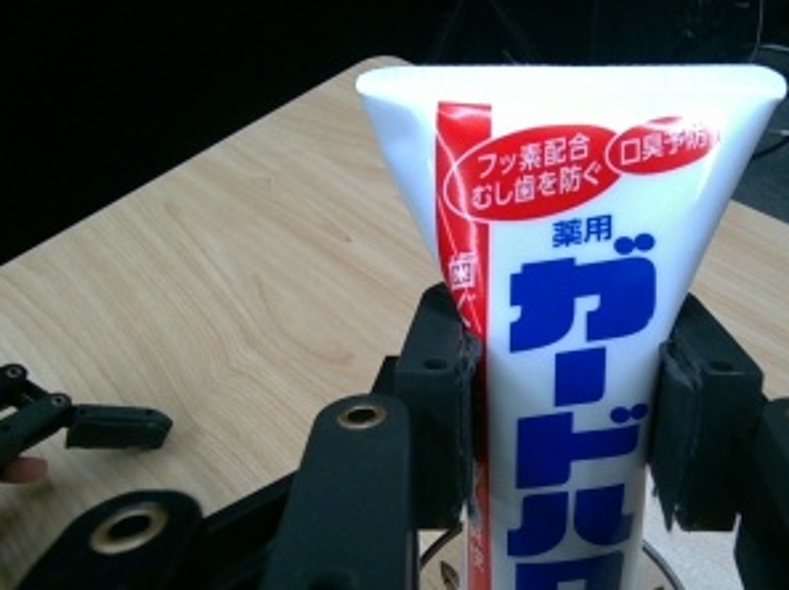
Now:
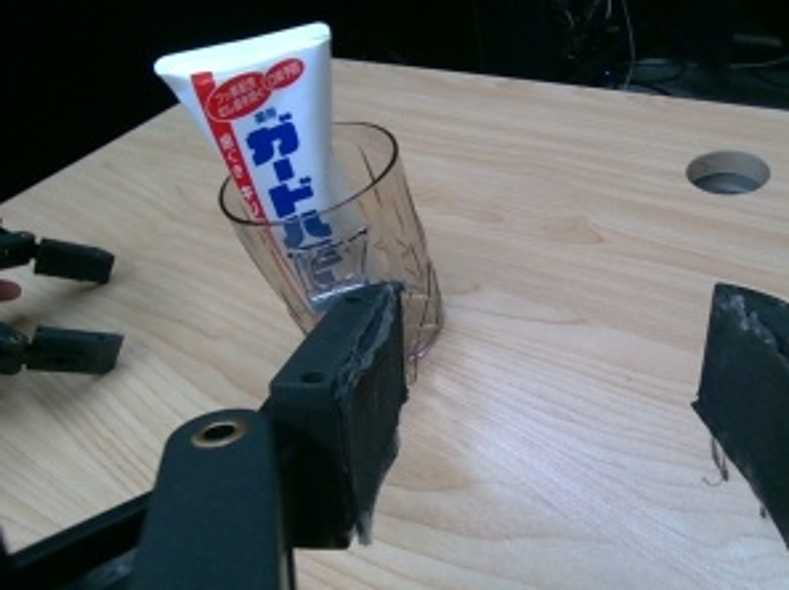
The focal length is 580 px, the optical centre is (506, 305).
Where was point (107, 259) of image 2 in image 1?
[163, 428]
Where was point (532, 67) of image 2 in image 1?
[647, 42]
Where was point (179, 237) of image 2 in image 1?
[256, 384]
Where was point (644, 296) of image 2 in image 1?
out of view
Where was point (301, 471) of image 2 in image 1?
on the gripper
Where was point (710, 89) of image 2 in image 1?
out of view
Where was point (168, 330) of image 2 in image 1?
hidden
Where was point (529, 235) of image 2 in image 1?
hidden
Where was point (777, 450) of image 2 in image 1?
on the gripper
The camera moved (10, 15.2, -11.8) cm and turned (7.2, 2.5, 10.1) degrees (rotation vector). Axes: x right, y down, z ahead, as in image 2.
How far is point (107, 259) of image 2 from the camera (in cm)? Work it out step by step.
Match in image 1: (163, 428)
Lens distortion: small
Corrected for the turn = (163, 428) rotated by (-7.2, -2.5, -10.1) degrees = (148, 577)
Shift in y = 577 - 259 = 318 px
Pixels from centre = 577 - 305 = 272 px
Depth = (focal length · move down - pixels from centre · move ahead) / shift = (580 · 15.2 - 272 · (-11.8)) / 318 = (8816 - (-3209.6)) / 318 = 12025.6 / 318 = 37.8 cm
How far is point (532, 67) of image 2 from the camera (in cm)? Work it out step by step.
Match in image 1: (647, 42)
Lens distortion: small
Corrected for the turn = (647, 42) rotated by (-7.2, -2.5, -10.1) degrees = (575, 110)
Shift in x = 575 - 532 = 43 px
Pixels from centre = 575 - 506 = 69 px
Depth = (focal length · move right - pixels from centre · move ahead) / shift = (580 · 10 - 69 · (-11.8)) / 43 = (5800 - (-814.2)) / 43 = 6614.2 / 43 = 153.8 cm
